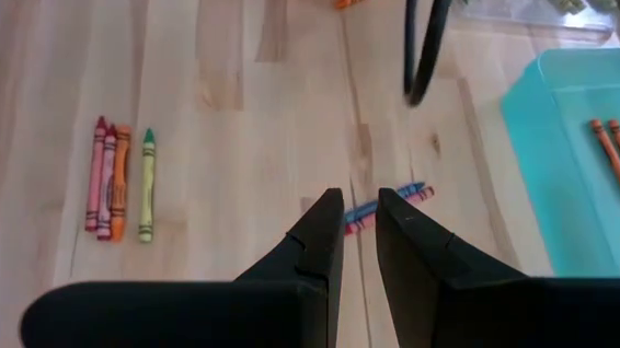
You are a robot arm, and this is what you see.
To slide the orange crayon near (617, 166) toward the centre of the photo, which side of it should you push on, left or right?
right
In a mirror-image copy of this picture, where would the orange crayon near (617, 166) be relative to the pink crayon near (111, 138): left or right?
left
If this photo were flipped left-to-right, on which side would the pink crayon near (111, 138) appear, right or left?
right
